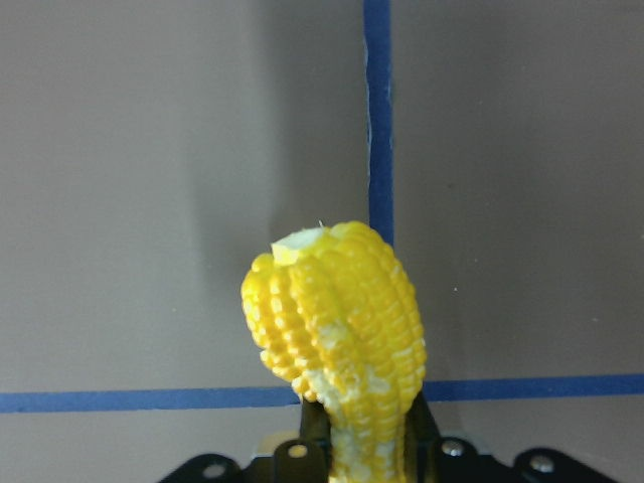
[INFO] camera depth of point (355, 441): 0.142 meters
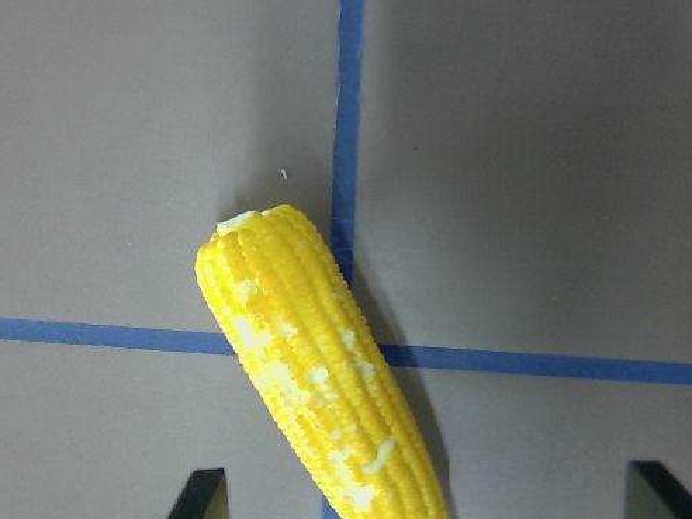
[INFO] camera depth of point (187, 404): 0.301 meters
